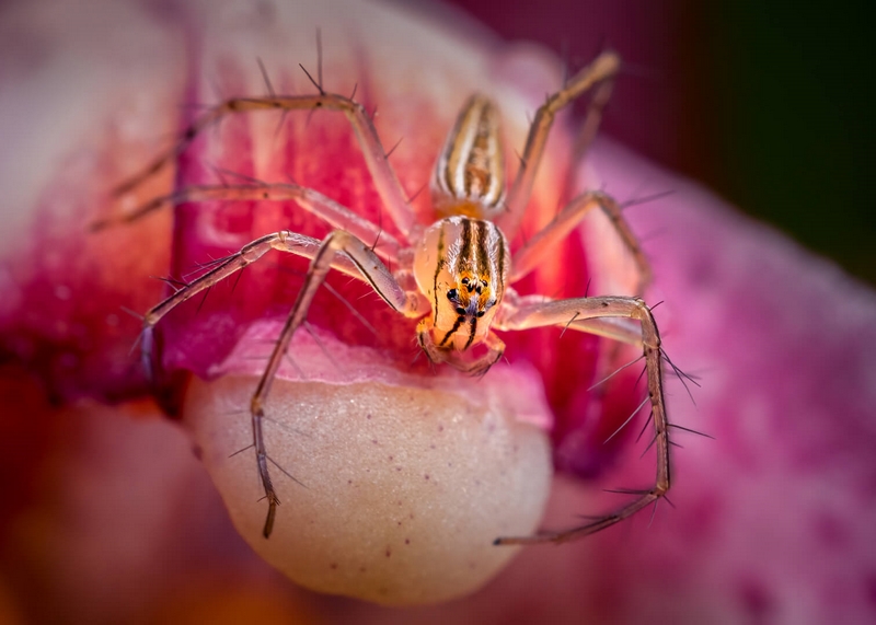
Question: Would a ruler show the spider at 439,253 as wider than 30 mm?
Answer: No.

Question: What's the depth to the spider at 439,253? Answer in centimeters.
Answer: Estimated at 3.3 cm.

